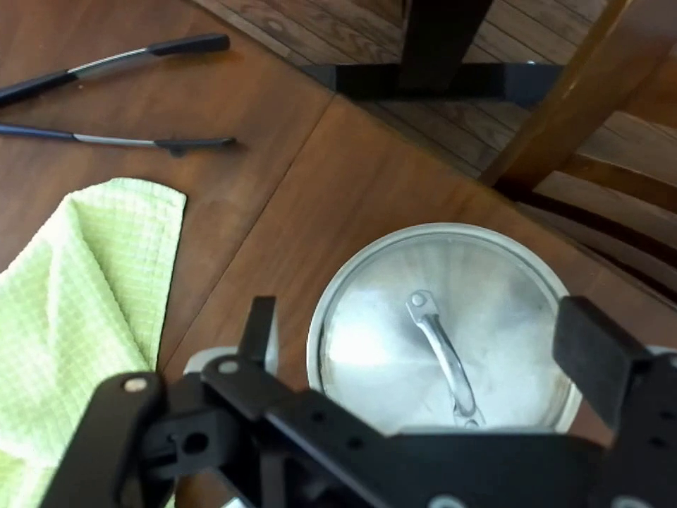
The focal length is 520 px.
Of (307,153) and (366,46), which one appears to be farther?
(366,46)

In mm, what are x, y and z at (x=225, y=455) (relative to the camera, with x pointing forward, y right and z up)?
(115, -25, -45)

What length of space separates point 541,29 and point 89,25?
107.8 cm

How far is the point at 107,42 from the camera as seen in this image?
472mm

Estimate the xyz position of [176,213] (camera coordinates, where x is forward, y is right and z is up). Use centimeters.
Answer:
(46.6, -14.8, 3.7)

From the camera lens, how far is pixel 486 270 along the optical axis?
0.363m

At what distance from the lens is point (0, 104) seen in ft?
1.544

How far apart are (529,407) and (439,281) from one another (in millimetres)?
104

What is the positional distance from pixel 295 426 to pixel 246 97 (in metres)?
0.420

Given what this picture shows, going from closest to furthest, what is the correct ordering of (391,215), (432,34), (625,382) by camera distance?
(625,382) < (391,215) < (432,34)

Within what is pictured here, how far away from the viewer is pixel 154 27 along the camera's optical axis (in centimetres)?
46.9

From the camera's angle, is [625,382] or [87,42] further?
[87,42]

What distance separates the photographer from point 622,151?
38.5 centimetres

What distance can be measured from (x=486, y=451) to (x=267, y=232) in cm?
38.8

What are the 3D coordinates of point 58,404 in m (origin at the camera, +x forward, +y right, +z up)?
(0.436, -0.241, -0.130)

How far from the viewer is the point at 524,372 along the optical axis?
1.170 ft

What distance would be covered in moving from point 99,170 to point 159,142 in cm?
6.9

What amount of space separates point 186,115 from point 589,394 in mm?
420

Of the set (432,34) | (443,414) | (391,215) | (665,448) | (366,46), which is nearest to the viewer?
(665,448)

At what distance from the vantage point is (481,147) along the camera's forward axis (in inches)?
49.15

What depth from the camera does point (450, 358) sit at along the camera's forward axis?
32.0 cm

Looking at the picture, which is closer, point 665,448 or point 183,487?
point 665,448

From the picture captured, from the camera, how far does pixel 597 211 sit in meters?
0.484
